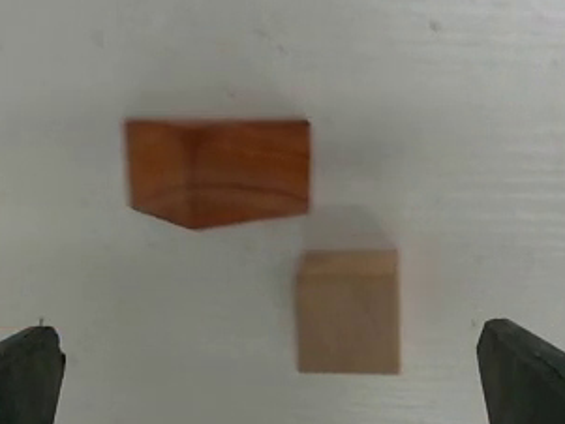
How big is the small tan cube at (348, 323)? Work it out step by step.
Real span ≈ 3.6 cm
Endpoints: (348, 252), (348, 372)
Span in the image = 372 − 252 = 120 px
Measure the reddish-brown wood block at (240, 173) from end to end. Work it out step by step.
Real span ≈ 5.8 cm
Endpoints: (128, 173), (310, 173)
Span in the image = 310 − 128 = 182 px
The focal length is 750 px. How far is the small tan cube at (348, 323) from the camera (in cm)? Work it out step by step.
Depth = focal length × real span / span in the image = 750 × 3.6 / 120 = 22.5 cm
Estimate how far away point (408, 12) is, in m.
0.218
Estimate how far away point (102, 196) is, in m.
0.244
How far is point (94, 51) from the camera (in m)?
0.233
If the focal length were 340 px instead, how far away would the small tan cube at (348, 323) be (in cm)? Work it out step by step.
Depth = focal length × real span / span in the image = 340 × 3.6 / 120 = 10.2 cm
